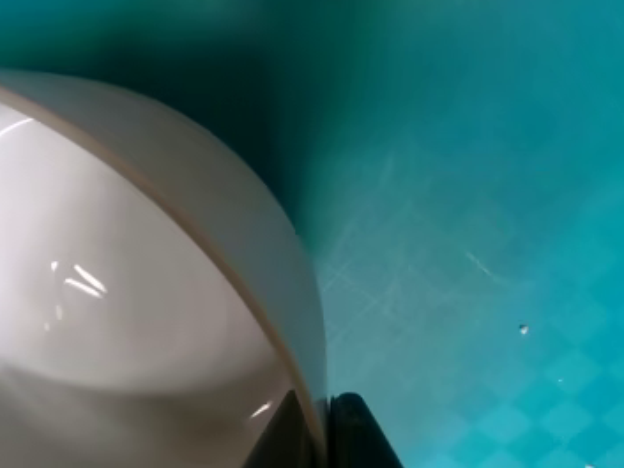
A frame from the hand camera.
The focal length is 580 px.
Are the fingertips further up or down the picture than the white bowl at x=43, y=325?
down
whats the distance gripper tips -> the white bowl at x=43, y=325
around 8.4 centimetres
